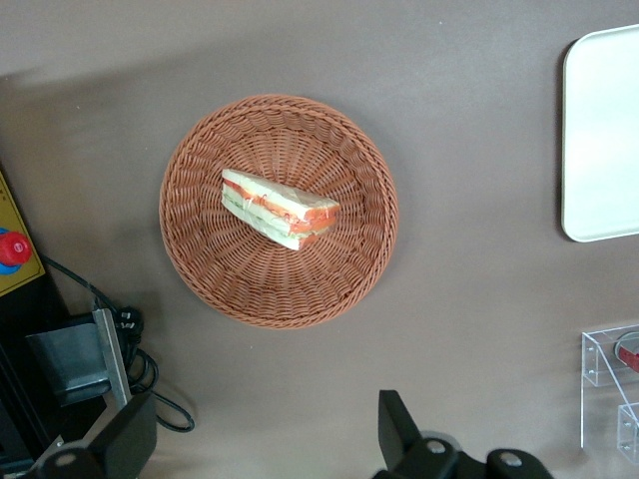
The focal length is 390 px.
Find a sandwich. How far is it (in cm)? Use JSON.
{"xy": [279, 210], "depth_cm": 43.4}
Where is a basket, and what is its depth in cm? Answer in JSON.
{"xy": [204, 260], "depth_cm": 51.8}
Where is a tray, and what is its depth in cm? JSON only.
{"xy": [599, 139], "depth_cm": 50.8}
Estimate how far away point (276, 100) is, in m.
0.443
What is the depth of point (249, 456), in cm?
63.3
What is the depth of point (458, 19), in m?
0.471
